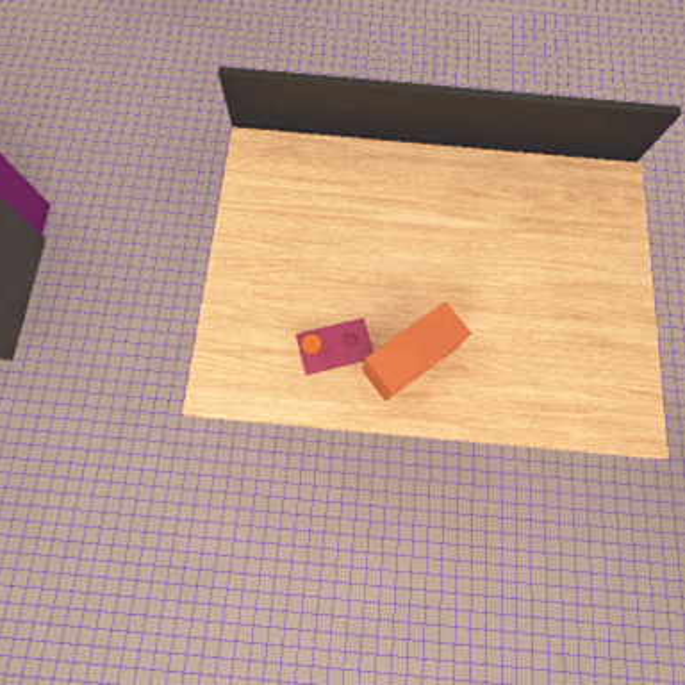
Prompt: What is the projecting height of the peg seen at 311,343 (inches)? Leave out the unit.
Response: 0.5

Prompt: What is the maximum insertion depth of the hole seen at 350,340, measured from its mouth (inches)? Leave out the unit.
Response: 0.5

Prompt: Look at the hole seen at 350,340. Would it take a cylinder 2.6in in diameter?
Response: no

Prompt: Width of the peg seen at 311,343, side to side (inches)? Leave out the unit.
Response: 1.4

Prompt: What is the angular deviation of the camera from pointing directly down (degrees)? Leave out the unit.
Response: 16

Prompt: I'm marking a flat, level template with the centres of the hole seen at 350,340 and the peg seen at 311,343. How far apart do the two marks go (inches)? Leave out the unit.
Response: 2.9

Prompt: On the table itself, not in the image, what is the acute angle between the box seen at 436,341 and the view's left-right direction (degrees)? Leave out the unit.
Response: 36

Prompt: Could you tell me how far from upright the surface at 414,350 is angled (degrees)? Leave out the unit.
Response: 90

